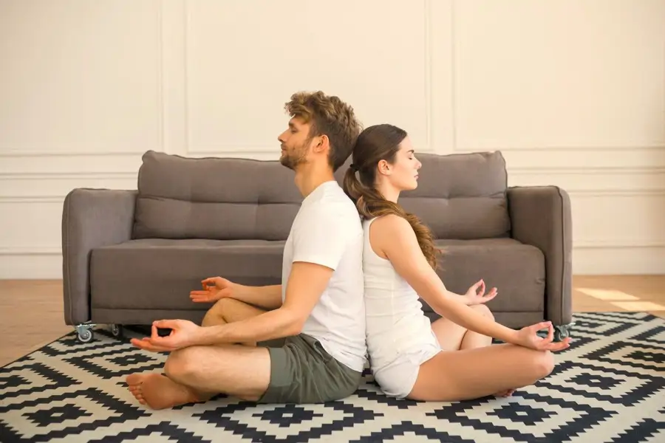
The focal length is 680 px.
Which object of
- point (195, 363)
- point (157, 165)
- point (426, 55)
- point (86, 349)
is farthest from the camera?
point (426, 55)

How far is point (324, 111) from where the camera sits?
1816 mm

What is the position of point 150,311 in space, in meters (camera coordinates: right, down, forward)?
(-0.74, 0.37, 2.74)

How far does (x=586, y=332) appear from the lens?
290 cm

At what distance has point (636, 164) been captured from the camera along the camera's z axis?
16.0ft

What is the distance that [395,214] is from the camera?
6.08 feet

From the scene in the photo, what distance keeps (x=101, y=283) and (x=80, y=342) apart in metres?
0.26

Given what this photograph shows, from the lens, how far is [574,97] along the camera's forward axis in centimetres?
488

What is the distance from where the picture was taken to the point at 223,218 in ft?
10.6

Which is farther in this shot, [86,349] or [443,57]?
[443,57]

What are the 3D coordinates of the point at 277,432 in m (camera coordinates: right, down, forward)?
(-0.13, 0.51, 1.64)

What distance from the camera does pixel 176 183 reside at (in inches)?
130

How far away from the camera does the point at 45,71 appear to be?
4.98 metres

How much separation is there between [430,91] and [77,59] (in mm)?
2598

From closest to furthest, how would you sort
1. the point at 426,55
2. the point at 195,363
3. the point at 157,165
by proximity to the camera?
1. the point at 195,363
2. the point at 157,165
3. the point at 426,55

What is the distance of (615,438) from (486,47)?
379 cm

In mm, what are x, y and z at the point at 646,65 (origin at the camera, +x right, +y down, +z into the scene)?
(2260, -1126, 4879)

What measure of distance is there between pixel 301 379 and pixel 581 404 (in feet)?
2.54

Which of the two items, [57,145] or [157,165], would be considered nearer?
[157,165]

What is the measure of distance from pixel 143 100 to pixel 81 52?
22.8 inches

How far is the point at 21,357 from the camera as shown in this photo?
8.23 feet

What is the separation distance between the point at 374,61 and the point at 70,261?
113 inches

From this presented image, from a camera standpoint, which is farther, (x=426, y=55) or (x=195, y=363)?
(x=426, y=55)
